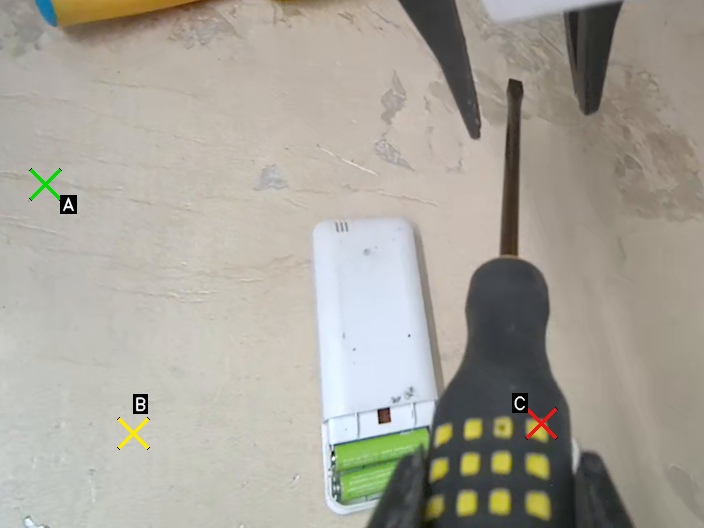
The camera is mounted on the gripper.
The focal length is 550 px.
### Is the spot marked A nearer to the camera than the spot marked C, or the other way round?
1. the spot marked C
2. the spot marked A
1. the spot marked C

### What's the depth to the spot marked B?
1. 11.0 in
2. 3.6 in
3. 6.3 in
1. 11.0 in

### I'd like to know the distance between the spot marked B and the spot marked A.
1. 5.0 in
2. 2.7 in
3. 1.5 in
1. 5.0 in

